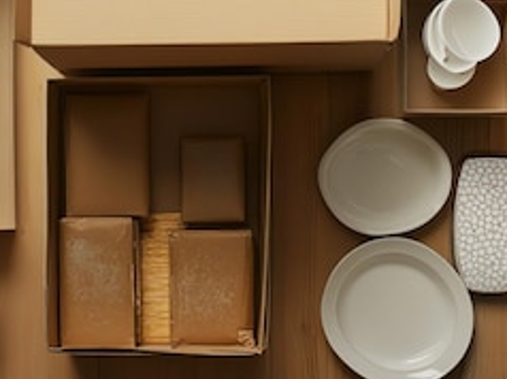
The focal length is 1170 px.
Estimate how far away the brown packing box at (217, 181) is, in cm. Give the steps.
Edge pixels: (213, 137), (213, 225)
Physical size ≈ 11.2 cm
Size in pixels = 225 - 137 = 88 px
Distance from the camera = focal length * physical size / size in pixels = 1170 * 11.2 / 88 = 148.9 cm
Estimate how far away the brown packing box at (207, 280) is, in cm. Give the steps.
Edge pixels: (211, 229), (211, 345)
Physical size ≈ 14.2 cm
Size in pixels = 345 - 229 = 116 px
Distance from the camera = focal length * physical size / size in pixels = 1170 * 14.2 / 116 = 143.2 cm
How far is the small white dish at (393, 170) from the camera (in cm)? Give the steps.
Edge pixels: (316, 176), (453, 176)
Physical size ≈ 17.9 cm
Size in pixels = 453 - 316 = 137 px
Distance from the camera = focal length * physical size / size in pixels = 1170 * 17.9 / 137 = 152.9 cm
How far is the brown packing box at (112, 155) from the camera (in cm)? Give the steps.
Edge pixels: (106, 93), (106, 216)
Physical size ≈ 15.7 cm
Size in pixels = 216 - 93 = 123 px
Distance from the camera = focal length * physical size / size in pixels = 1170 * 15.7 / 123 = 149.3 cm
